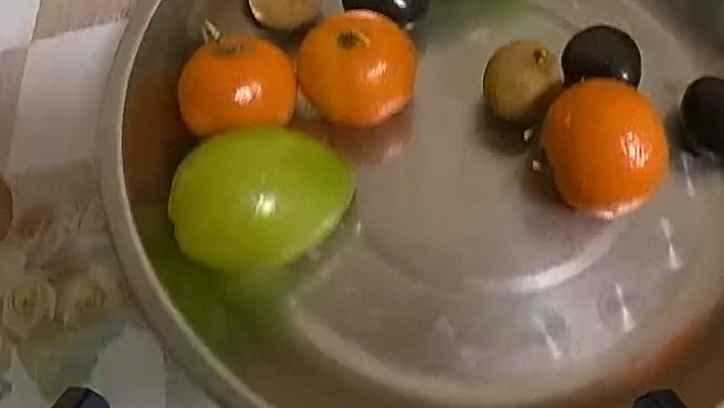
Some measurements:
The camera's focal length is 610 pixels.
1. Standing equally far from each, which of the silver tray at [464, 345] or the green fruit at [255, 198] would call for the longer focal length to fill the shot?
The green fruit.
2. If you could just squeeze the silver tray at [464, 345] through an opening, would the green fruit at [255, 198] make it through that same opening?
Yes.
